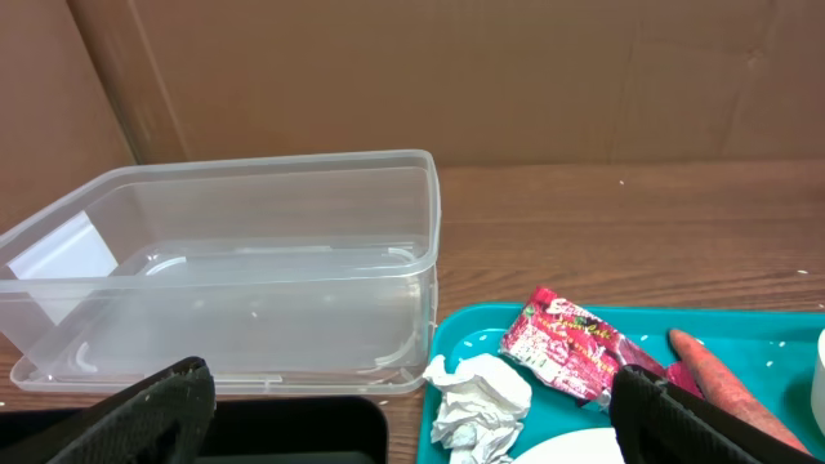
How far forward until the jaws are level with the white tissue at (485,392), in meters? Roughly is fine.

0.11

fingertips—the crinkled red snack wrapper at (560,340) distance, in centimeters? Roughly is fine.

23

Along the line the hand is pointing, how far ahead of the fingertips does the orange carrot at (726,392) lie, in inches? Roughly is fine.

4

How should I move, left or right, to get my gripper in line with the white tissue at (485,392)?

right

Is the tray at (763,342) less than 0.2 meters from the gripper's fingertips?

nope

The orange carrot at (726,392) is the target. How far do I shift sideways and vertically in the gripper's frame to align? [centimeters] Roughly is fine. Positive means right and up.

+19, -12

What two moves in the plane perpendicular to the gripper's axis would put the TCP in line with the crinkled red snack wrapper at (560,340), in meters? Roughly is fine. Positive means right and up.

+0.10, -0.12

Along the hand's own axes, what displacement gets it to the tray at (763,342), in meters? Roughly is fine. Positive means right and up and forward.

+0.26, -0.13, +0.17

